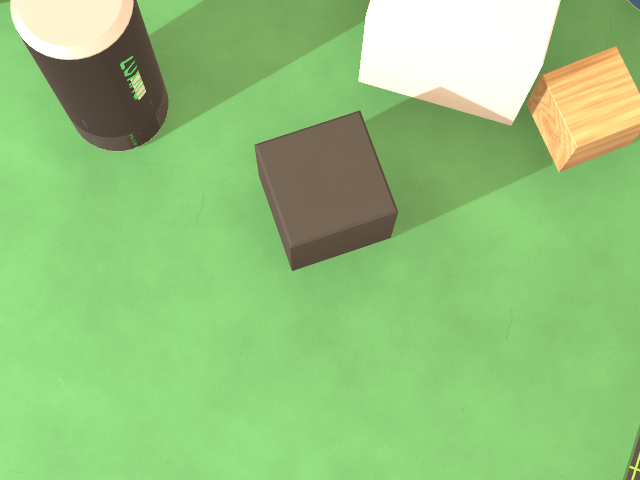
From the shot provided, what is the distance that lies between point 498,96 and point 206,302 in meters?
0.185

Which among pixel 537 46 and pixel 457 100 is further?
pixel 457 100

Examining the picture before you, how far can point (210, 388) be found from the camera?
57.8 centimetres

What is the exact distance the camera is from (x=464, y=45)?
0.535m

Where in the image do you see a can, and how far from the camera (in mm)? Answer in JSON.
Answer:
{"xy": [97, 67], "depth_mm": 495}

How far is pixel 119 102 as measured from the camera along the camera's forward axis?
21.23 inches

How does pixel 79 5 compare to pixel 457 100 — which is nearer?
pixel 79 5

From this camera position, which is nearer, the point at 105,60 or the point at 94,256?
the point at 105,60

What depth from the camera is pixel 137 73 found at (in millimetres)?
528

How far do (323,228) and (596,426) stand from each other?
0.175 metres

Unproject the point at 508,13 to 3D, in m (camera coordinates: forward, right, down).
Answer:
(0.535, 0.089, -0.107)

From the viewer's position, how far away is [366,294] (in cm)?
59.0

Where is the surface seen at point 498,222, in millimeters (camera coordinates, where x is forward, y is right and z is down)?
(600, 95, -9)

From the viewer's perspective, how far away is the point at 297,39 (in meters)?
0.624

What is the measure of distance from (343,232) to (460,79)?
0.335 ft

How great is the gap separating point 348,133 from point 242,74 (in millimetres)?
95

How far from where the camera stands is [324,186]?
1.794 ft

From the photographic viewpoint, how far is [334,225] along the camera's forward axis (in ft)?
1.779
